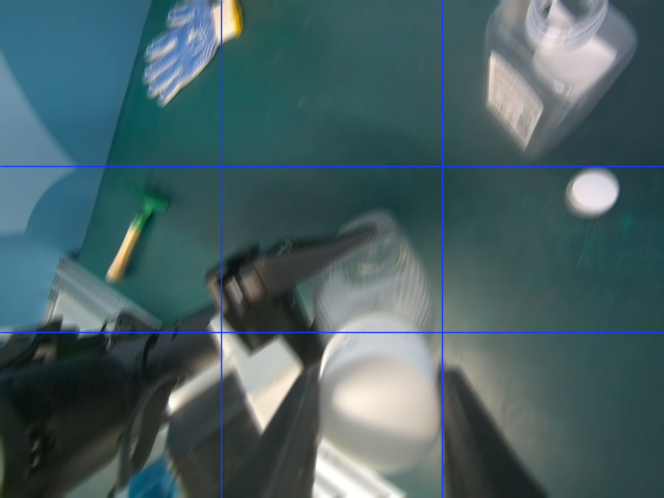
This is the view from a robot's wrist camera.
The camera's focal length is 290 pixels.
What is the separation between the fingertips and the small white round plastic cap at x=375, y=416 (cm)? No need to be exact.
1 centimeter
